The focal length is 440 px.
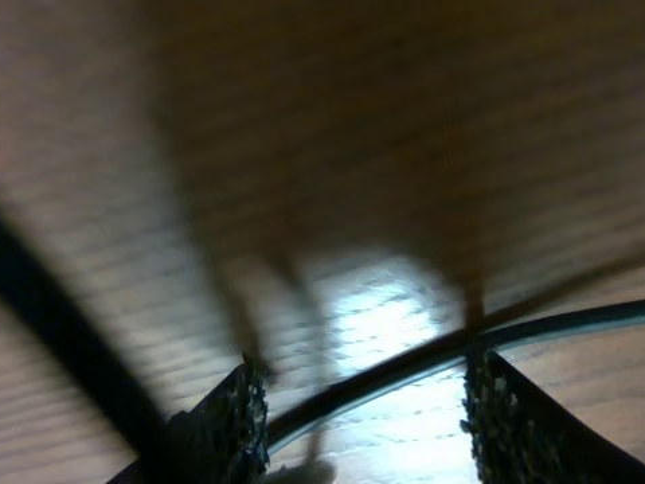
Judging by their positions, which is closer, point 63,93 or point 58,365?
point 63,93

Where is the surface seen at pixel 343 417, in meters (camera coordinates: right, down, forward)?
(0.005, 0.044, 0.110)

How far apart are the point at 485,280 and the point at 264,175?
0.166ft

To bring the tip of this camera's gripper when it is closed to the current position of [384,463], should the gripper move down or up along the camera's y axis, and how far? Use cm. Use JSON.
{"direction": "down", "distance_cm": 2.5}

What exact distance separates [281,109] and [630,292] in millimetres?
83

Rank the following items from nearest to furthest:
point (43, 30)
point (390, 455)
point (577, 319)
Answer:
point (43, 30) → point (577, 319) → point (390, 455)

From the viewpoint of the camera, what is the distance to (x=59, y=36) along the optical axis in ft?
0.239

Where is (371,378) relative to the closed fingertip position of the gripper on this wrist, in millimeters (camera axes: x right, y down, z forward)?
(5, -2, 9)

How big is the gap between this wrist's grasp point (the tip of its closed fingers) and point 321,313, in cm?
2.0

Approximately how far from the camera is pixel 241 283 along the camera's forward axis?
0.093 metres

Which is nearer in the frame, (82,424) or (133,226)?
(133,226)

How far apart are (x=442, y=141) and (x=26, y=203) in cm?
7.9

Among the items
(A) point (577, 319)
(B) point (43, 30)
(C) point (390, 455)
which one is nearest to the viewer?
(B) point (43, 30)

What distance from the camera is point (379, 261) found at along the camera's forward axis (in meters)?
0.089

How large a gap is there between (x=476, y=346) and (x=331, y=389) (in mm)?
36

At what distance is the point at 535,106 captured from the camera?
0.074 metres

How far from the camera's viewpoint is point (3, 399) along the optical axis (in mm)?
110

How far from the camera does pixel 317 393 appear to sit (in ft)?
0.349

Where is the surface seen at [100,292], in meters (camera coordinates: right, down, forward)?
(-0.047, 0.011, 0.095)

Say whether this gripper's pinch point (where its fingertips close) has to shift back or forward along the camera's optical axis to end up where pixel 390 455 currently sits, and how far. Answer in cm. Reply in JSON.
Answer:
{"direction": "forward", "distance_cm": 2.1}

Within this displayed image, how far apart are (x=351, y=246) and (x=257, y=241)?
19 mm

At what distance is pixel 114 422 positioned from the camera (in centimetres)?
11.3

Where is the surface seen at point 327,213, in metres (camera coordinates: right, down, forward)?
(0.001, -0.006, 0.085)

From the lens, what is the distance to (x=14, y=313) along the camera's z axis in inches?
3.87

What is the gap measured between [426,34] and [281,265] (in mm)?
51

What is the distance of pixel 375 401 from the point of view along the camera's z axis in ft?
0.351

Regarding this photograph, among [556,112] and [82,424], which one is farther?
[82,424]
